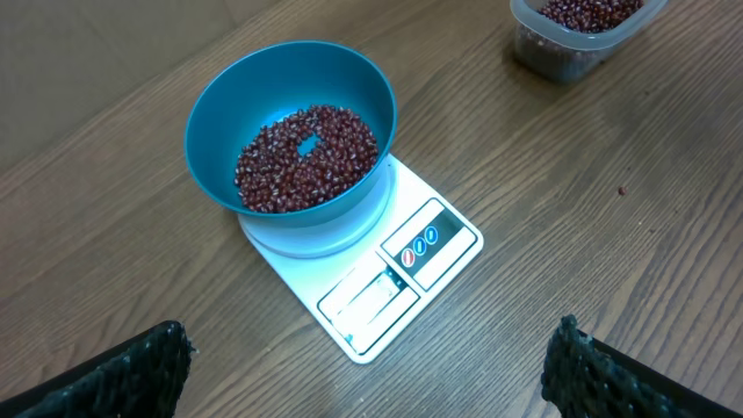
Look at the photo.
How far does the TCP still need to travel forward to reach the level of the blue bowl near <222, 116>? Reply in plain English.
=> The blue bowl near <222, 116> is 26.1 centimetres ahead.
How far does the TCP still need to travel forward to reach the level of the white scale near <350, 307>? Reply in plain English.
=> The white scale near <350, 307> is 17.1 centimetres ahead.
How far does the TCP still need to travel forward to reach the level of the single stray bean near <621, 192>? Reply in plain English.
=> The single stray bean near <621, 192> is 25.3 centimetres ahead.
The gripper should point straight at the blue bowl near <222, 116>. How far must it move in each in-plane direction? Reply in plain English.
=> 13.2 centimetres to the left and 0.1 centimetres up.
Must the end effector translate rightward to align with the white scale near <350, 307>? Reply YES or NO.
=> NO
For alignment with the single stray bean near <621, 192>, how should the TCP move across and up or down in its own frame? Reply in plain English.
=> In the gripper's frame, pointing the fingers straight at the single stray bean near <621, 192> calls for a shift of 23.3 centimetres to the right and 6.7 centimetres down.
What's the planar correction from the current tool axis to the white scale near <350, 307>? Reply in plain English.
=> To center the white scale near <350, 307> on the tool axis, the gripper moves 1.9 centimetres to the left and 13.4 centimetres down.
